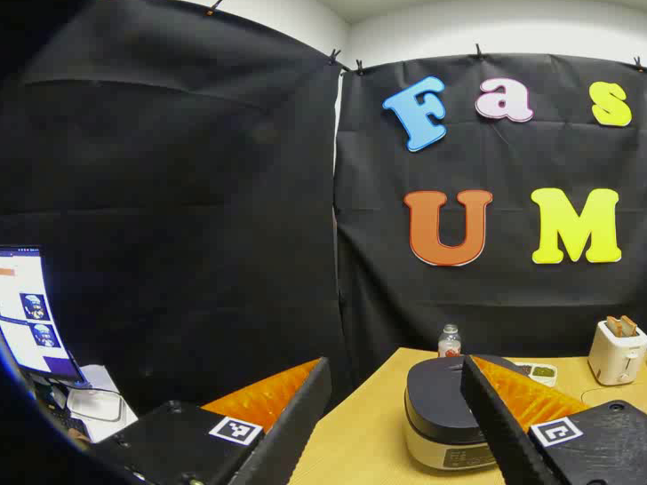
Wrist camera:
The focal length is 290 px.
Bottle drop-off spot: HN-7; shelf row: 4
Prompt: Find the depth of the spot at <343, 312>.
Response: 1086 millimeters

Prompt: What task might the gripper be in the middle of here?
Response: Possibly handling kitchen items on a table.

Prompt: the depth at the toaster located at <616, 350>?
Response: 337 millimeters

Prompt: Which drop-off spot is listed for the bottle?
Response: The bottle's drop-off spot is HN-7.

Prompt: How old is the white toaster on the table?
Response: The photo can't show how old the toaster is.

Prompt: Say the depth of the rice cooker located at <444, 423>.
Response: 251 millimeters

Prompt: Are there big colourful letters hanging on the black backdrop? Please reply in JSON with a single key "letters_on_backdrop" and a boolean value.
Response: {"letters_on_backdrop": true}

